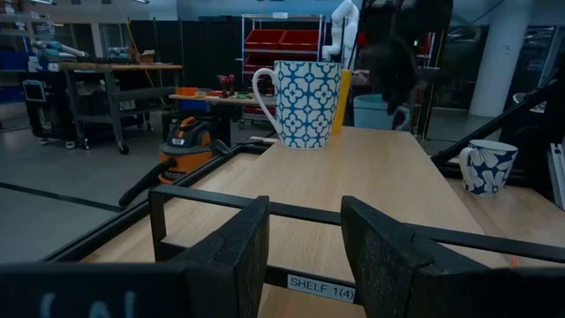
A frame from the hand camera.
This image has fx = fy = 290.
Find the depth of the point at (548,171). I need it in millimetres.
~621 mm
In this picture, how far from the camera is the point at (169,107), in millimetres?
~3672 mm
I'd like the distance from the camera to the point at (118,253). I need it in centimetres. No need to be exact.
~39 cm
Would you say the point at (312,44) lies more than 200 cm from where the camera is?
yes
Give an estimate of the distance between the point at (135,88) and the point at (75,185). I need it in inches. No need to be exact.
~62 in
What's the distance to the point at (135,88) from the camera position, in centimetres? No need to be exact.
~371 cm
